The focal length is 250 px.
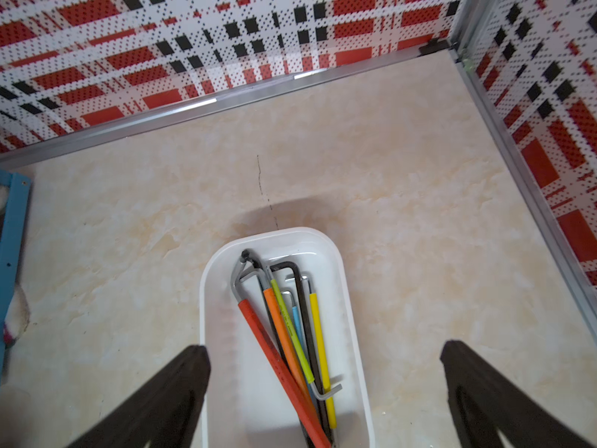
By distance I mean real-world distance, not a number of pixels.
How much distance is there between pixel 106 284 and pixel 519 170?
642 mm

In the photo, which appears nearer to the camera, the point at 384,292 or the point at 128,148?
the point at 384,292

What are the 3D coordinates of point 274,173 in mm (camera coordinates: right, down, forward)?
(-36, -76, 411)

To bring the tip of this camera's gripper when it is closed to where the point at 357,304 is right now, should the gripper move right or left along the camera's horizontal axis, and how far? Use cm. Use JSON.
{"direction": "right", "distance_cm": 7.1}

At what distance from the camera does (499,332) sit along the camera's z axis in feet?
0.977

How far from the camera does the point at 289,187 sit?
398mm

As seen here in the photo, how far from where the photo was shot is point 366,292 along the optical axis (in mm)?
332

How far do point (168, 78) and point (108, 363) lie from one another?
403mm

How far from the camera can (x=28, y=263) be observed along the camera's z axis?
421mm

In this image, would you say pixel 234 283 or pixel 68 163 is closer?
pixel 234 283

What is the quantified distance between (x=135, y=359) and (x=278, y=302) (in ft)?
0.670

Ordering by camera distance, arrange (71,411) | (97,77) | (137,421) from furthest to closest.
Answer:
(97,77) → (71,411) → (137,421)

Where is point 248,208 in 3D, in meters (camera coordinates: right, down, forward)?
(-0.075, -0.023, 0.398)

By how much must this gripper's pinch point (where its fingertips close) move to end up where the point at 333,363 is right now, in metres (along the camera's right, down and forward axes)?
(0.037, 0.112, 0.217)

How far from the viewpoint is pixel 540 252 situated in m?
0.315

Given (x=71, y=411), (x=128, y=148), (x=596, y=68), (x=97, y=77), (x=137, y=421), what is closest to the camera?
(x=137, y=421)

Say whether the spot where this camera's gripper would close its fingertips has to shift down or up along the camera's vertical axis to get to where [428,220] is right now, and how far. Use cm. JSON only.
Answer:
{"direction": "up", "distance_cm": 5.5}

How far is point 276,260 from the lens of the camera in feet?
1.176

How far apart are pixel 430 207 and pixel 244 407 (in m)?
0.350

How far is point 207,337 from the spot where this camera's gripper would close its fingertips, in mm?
238

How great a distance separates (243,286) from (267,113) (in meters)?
0.285

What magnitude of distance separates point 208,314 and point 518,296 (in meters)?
0.392

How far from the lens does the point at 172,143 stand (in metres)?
0.463

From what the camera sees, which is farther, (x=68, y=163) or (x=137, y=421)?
(x=68, y=163)

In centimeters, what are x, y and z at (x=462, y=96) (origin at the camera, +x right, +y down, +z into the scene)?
(27.8, -20.1, 39.9)

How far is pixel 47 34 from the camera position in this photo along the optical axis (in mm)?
351

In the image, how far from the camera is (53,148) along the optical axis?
0.496 metres
